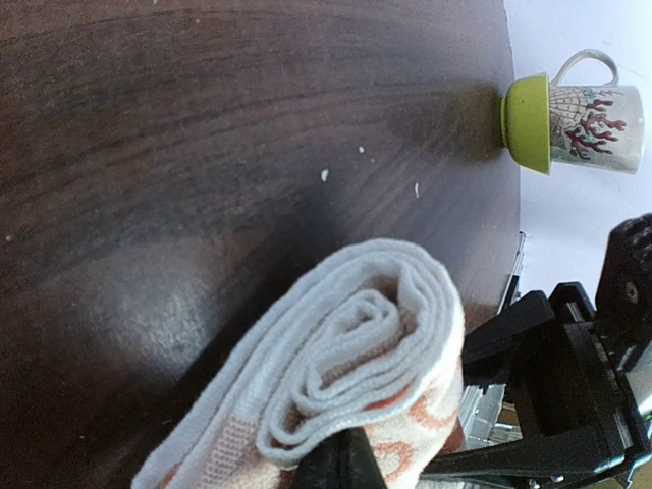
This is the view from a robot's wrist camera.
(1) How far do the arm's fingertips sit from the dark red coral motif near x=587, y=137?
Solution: 32.6 cm.
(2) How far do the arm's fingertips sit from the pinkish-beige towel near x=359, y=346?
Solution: 3.5 cm.
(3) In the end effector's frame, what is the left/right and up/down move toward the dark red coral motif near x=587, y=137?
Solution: Right: 23.3 cm, up: 8.5 cm.
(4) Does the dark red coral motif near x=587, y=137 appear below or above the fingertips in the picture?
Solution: Above.
